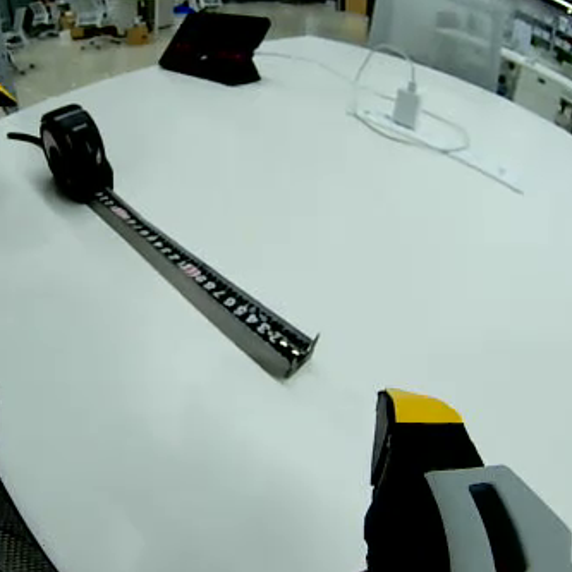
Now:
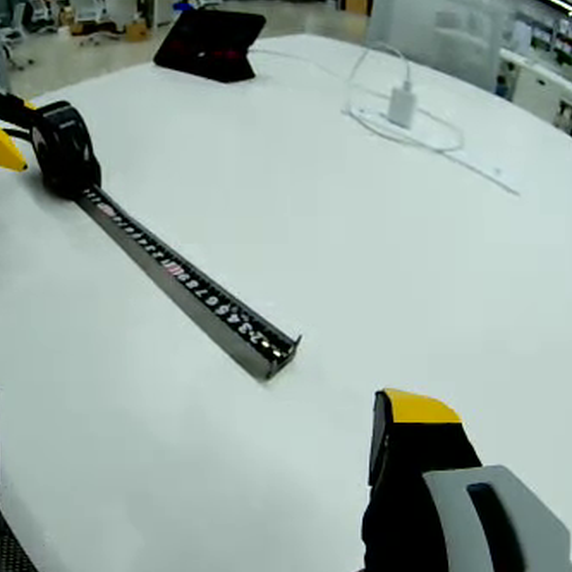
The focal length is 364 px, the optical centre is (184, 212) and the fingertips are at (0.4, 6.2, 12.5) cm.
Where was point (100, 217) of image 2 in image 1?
[113, 220]
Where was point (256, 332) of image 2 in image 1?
[275, 332]
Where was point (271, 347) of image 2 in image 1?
[290, 346]
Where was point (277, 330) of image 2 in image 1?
[295, 330]
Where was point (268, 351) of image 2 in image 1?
[287, 350]
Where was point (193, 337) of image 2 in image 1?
[209, 337]
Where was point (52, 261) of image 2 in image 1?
[63, 264]
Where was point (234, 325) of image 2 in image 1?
[253, 325]
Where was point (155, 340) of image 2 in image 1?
[167, 341]
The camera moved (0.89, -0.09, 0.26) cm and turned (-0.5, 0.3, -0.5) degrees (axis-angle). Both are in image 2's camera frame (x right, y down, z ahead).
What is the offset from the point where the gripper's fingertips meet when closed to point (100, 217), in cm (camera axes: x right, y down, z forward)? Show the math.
Match in image 1: (113, 220)
Lens distortion: too large to triangulate
Depth: about 31.0 cm
Right of the camera = (x - centre x) * depth / focal length = (100 - 184) * 31.0 / 364 = -7.2 cm
Down from the camera = (y - centre y) * depth / focal length = (217 - 212) * 31.0 / 364 = 0.4 cm
From the fingertips = (right, down, depth) - fingertips = (-7.2, 0.4, 31.0) - (0.4, 6.2, 12.5) = (-7.6, -5.8, 18.5) cm
Would closing now pinch that exact spot? no
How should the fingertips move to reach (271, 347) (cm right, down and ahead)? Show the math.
Match in image 1: (290, 346)
Lens distortion: too large to triangulate
Depth: about 19.7 cm
Right of the camera: about 5.0 cm
Down from the camera: about 7.8 cm
From the fingertips = (right, down, depth) - fingertips = (5.0, 7.8, 19.7) - (0.4, 6.2, 12.5) = (4.6, 1.6, 7.2) cm
Would closing now pinch that exact spot? no
